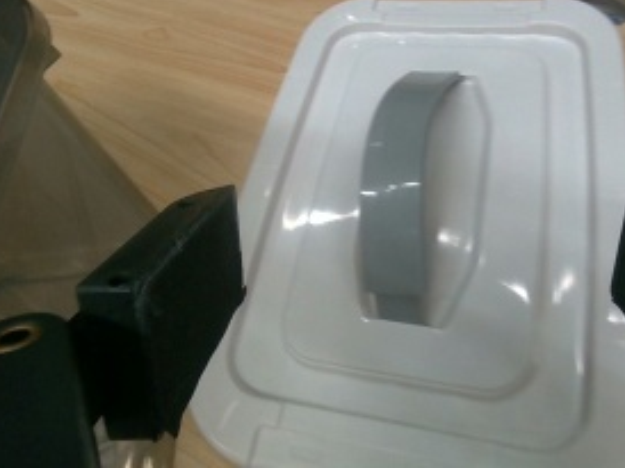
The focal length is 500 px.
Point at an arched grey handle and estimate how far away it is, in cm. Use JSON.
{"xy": [393, 165], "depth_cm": 18.4}
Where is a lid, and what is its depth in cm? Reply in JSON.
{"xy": [429, 348], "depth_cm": 19.4}
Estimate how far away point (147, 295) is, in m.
0.067
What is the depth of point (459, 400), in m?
0.183
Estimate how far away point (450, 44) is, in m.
0.264
